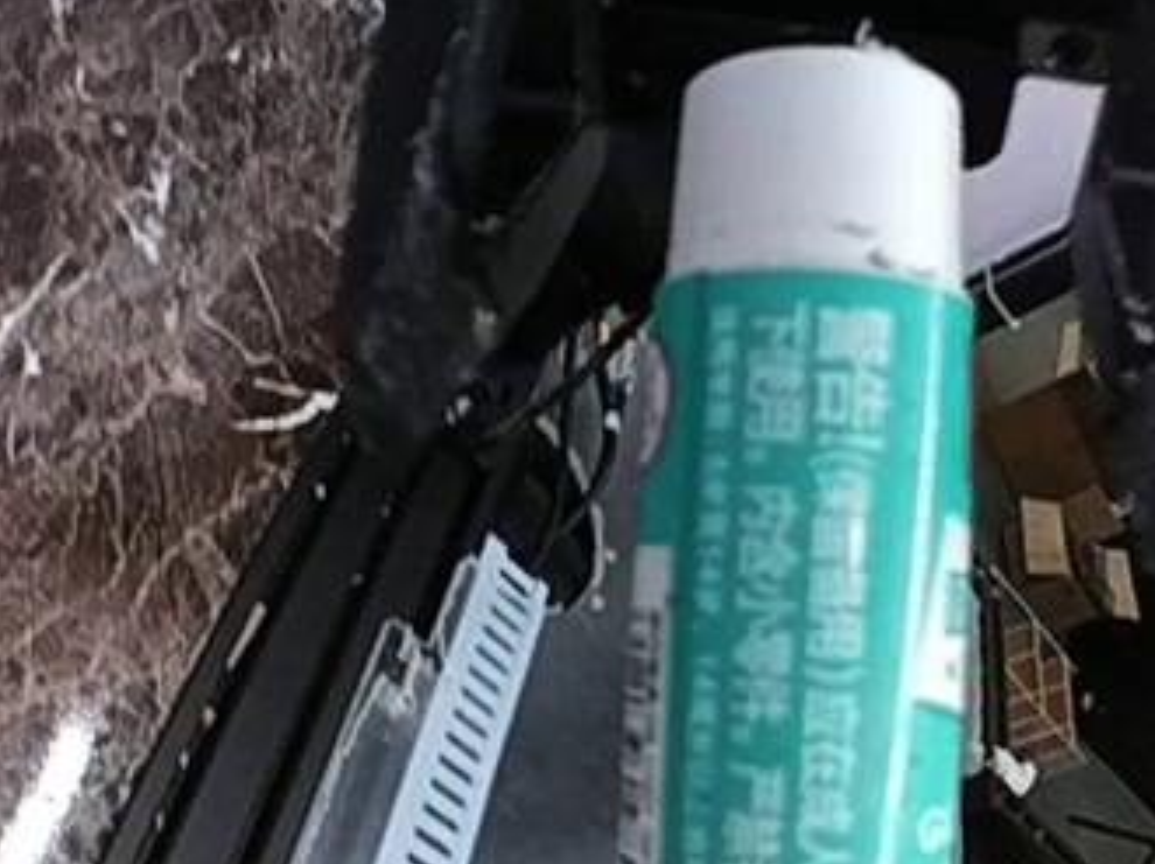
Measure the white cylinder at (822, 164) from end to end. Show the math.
Physical size ≈ 2.0 cm
Edge pixels: (680, 159), (960, 169)
Size in the image = √((960 − 680)² + (169 − 159)²) = 280 px
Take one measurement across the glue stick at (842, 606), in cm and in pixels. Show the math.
Physical size ≈ 2.2 cm
Edge pixels: (633, 598), (968, 612)
Size in the image = √((968 − 633)² + (612 − 598)²) = 335 px
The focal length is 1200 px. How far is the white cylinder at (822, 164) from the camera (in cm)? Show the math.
Distance = focal length × physical size ÷ size in the image = 1200 × 2.0 ÷ 280 = 8.6 cm
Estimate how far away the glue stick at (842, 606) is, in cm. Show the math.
Distance = focal length × physical size ÷ size in the image = 1200 × 2.2 ÷ 335 = 7.9 cm
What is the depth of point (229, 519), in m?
0.39
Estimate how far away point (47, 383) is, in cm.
34.6
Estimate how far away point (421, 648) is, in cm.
43.2
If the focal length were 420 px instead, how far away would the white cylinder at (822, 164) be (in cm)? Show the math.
Distance = focal length × physical size ÷ size in the image = 420 × 2.0 ÷ 280 = 3.0 cm
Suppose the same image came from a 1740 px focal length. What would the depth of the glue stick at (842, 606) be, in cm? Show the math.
Distance = focal length × physical size ÷ size in the image = 1740 × 2.2 ÷ 335 = 11.4 cm
